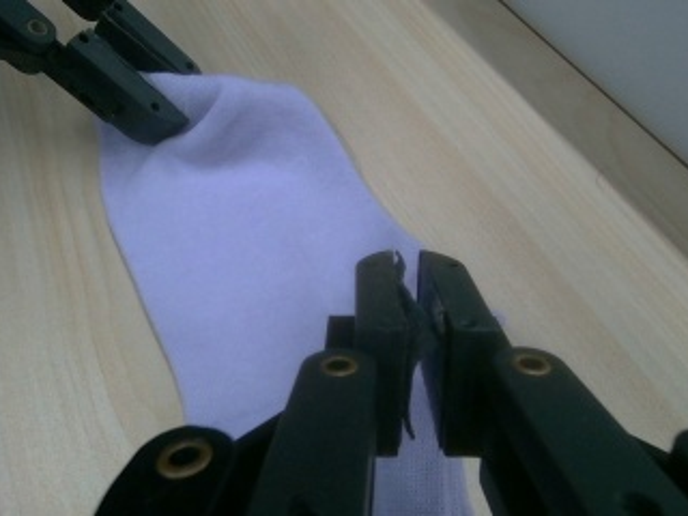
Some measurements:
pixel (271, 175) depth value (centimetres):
17
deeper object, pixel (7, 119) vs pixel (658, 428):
pixel (7, 119)
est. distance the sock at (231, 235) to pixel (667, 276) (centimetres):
15
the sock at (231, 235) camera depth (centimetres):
16
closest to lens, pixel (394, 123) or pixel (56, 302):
pixel (56, 302)
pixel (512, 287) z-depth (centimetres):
15
